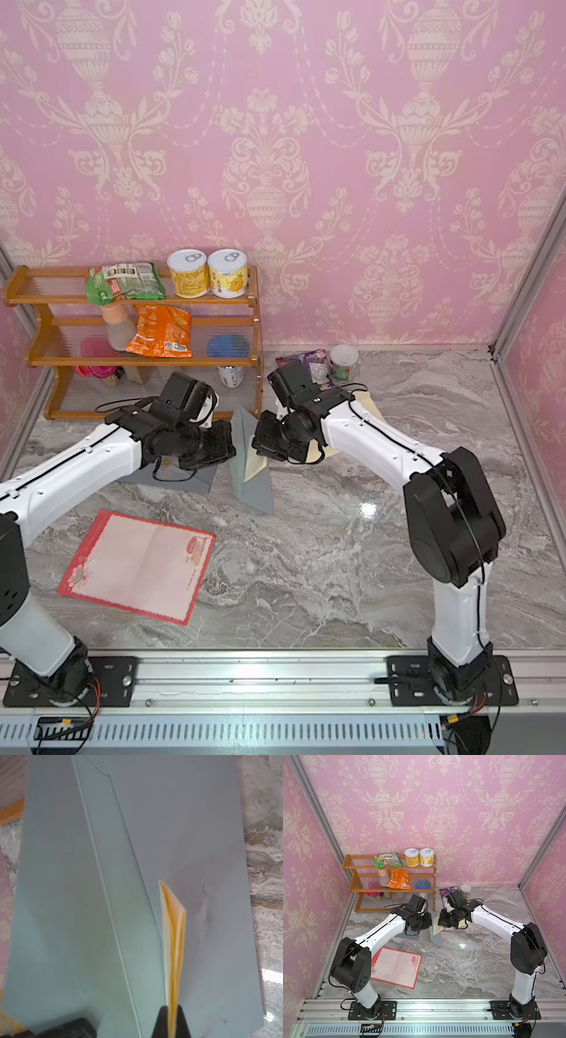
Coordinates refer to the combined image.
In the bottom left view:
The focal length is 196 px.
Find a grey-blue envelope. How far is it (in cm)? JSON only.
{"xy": [130, 870], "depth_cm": 11.1}
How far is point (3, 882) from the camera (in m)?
0.518
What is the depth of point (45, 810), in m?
0.091
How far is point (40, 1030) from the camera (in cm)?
10.1
